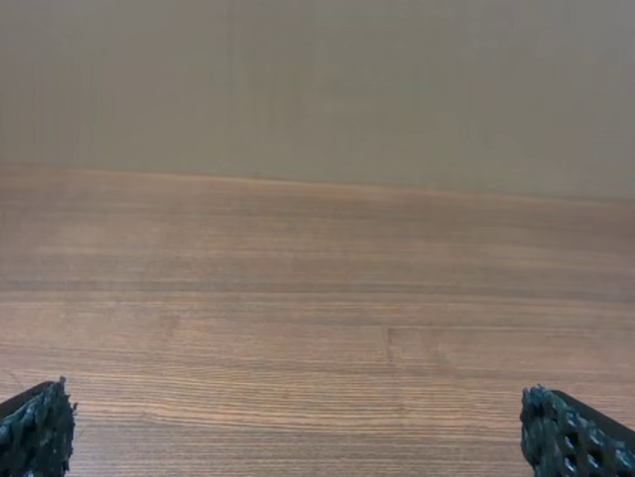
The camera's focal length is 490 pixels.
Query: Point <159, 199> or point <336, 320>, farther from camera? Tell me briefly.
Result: Point <159, 199> is more distant.
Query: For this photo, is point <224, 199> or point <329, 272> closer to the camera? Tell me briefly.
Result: Point <329, 272>, it seems.
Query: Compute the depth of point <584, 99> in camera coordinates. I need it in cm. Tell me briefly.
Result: About 59.3 centimeters from the camera.
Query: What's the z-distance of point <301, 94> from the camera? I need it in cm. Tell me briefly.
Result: 58.0 centimeters.
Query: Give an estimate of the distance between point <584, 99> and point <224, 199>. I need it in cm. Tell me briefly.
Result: Just about 45.3 centimeters.
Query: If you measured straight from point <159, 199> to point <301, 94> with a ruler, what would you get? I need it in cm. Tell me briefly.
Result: Best guess: 20.8 centimeters.
